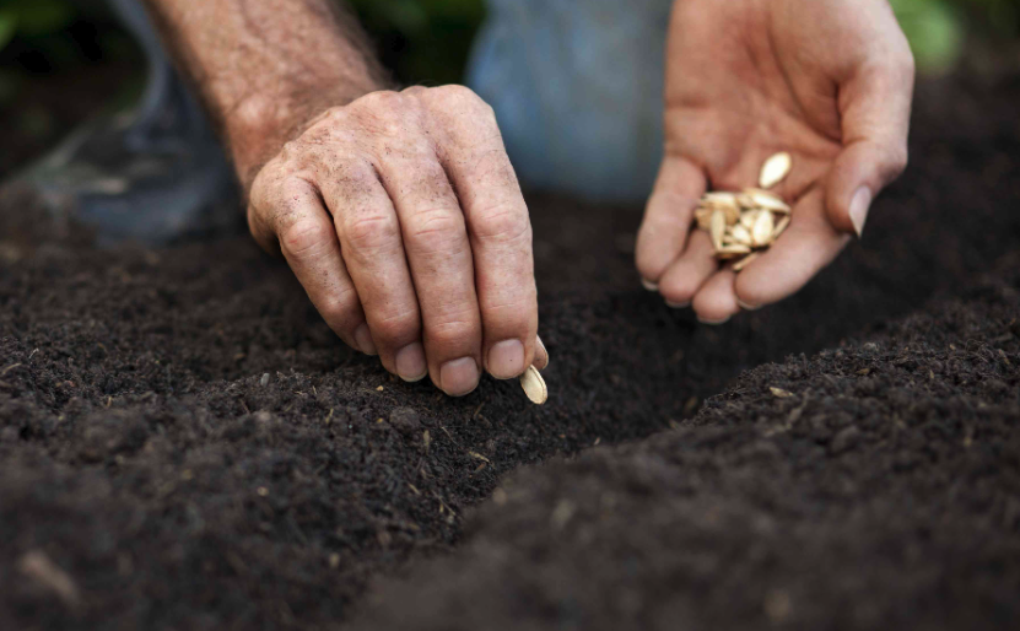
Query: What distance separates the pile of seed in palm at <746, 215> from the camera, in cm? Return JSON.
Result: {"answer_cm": 32.5}
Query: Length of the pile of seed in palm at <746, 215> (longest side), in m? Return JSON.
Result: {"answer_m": 0.043}
